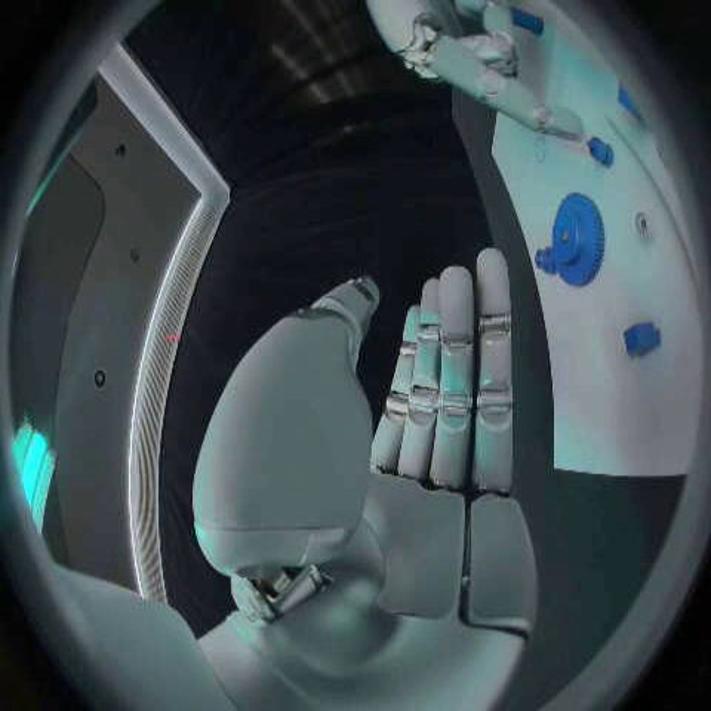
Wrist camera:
Looking at point (307,150) and point (246,282), what sits nearer the lens is point (246,282).
Looking at point (206,403) and point (221,239), what sits nearer the lens is point (206,403).
Looking at point (279,242) and point (418,221), what sits nearer the lens is point (418,221).
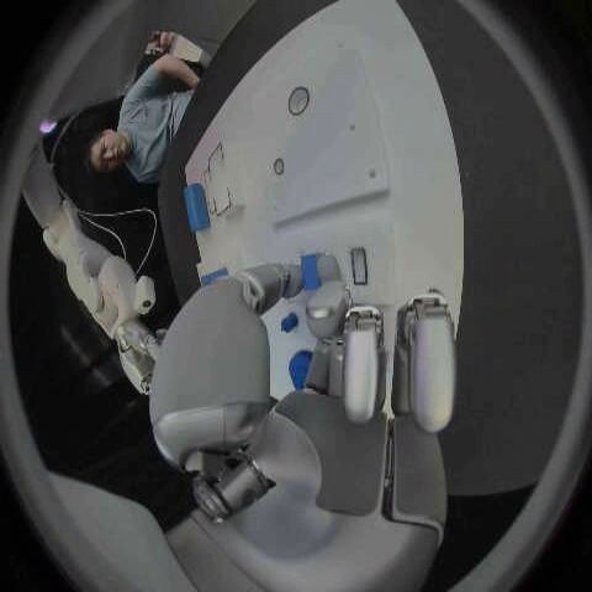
Looking at point (429,142) and point (295,209), what sits nearer the lens is point (429,142).
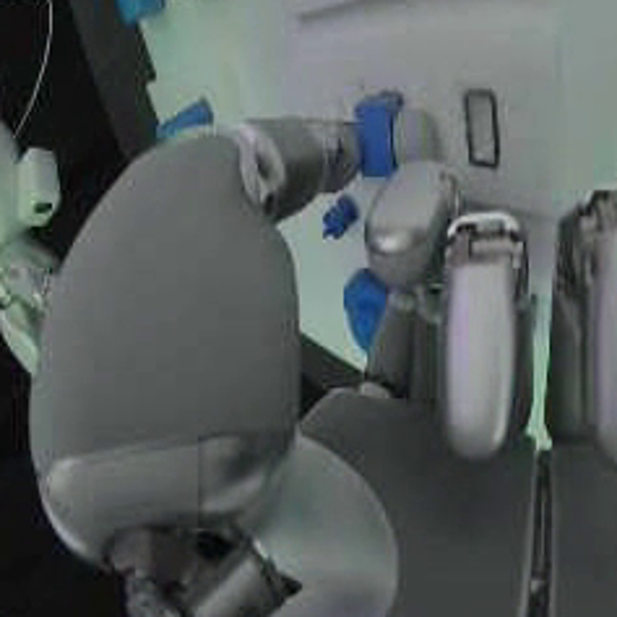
Looking at point (584,92) and point (248,95), what sits nearer the lens is point (584,92).
